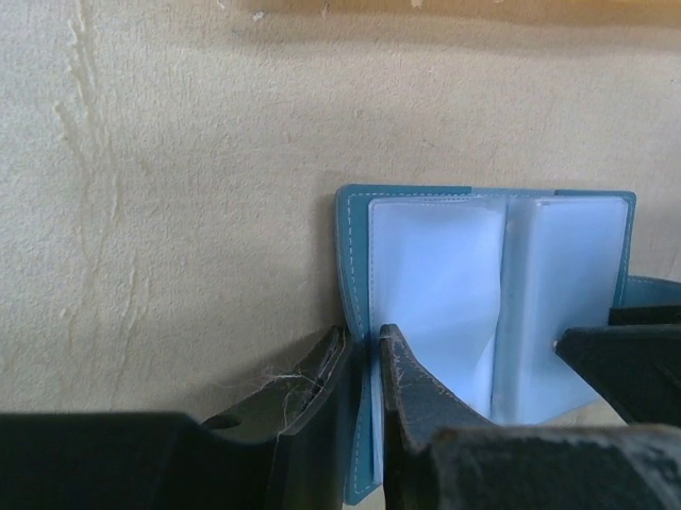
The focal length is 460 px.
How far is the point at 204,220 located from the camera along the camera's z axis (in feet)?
0.426

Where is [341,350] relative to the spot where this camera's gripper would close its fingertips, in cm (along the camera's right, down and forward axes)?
(-0.8, -0.2, -3.0)

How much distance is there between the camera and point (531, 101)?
17.2cm

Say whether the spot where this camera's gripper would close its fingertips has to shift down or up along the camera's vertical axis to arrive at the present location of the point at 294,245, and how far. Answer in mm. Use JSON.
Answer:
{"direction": "up", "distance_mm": 29}

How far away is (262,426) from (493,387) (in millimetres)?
136

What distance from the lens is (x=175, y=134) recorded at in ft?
0.404

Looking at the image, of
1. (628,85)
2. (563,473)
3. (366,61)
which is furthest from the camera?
(628,85)

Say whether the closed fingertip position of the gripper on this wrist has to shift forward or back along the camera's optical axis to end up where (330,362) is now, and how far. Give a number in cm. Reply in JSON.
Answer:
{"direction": "back", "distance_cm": 4.2}

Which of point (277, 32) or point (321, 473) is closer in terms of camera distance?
point (321, 473)

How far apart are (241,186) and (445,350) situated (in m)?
0.090

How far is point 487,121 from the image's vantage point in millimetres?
165

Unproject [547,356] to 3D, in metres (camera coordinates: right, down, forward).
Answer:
(0.086, 0.042, 0.180)

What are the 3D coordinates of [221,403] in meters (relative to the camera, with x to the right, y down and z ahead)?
(-0.035, 0.044, 0.140)

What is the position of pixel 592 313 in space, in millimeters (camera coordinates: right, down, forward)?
(111, 26, 190)

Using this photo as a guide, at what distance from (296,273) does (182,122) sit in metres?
0.052

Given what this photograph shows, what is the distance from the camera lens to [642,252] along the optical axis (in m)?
0.219

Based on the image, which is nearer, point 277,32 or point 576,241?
point 277,32

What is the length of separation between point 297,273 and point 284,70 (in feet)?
0.194

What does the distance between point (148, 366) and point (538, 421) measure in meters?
0.154

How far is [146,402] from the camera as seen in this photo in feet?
0.430

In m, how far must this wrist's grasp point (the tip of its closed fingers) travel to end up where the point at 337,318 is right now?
0.011

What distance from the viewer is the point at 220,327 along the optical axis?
13.6cm

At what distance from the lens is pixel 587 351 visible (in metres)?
0.167

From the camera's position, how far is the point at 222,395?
0.458 feet

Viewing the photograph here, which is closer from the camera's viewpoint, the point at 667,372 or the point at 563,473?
the point at 563,473

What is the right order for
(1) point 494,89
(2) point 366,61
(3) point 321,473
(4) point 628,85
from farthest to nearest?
(4) point 628,85
(1) point 494,89
(2) point 366,61
(3) point 321,473

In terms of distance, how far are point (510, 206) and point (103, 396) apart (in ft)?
0.473
